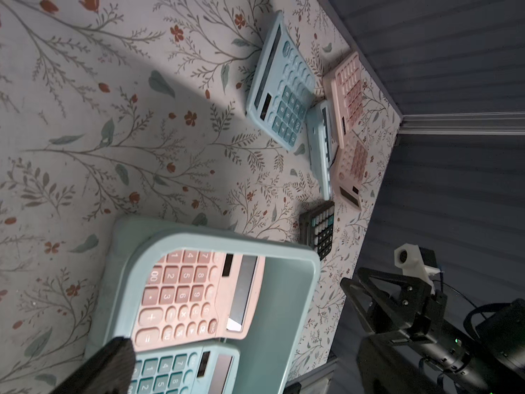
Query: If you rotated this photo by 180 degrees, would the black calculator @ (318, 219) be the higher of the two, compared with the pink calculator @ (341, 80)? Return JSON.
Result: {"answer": "yes"}
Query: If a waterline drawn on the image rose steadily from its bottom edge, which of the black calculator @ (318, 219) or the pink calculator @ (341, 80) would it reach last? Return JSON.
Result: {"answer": "the pink calculator"}
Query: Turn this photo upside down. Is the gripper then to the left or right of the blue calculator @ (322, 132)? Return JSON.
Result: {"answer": "right"}
